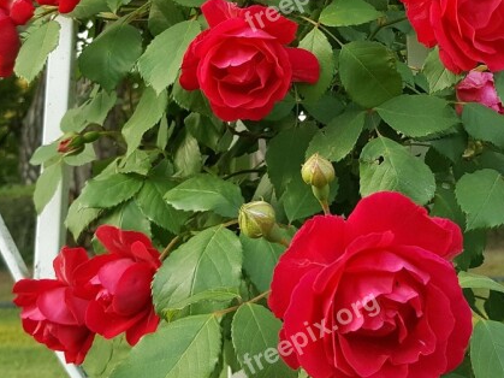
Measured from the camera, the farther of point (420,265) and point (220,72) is point (220,72).
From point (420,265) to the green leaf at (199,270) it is 16.1 cm.
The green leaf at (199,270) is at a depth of 74.8 cm.
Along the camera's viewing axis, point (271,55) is 76.3 cm out.
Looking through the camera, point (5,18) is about 92.0 cm away.
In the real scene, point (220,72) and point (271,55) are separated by 3.1 cm, point to point.
